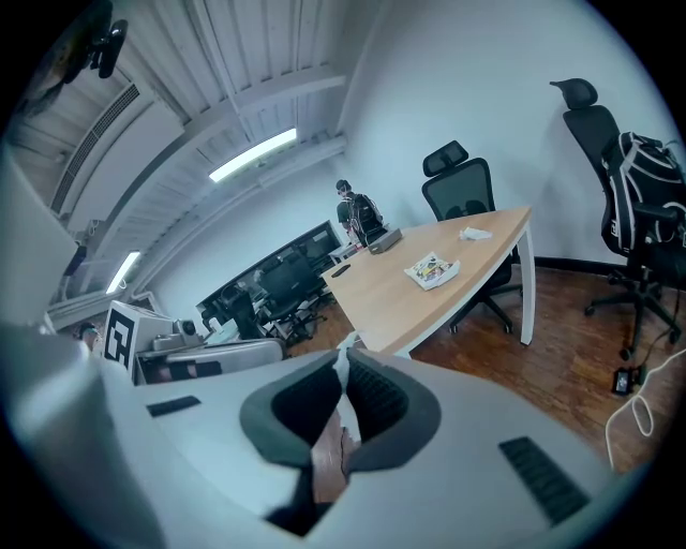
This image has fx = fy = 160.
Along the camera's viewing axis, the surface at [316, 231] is 10.6 ft out.
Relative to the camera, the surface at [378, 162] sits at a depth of 6.9 ft.
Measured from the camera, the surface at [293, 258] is 8.4 ft away.
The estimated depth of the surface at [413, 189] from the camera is 6.1 ft.
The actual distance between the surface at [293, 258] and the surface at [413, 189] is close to 6.7 ft.
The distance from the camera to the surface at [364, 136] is 6.5 ft.
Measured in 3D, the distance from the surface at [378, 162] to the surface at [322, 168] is 4.8 ft.
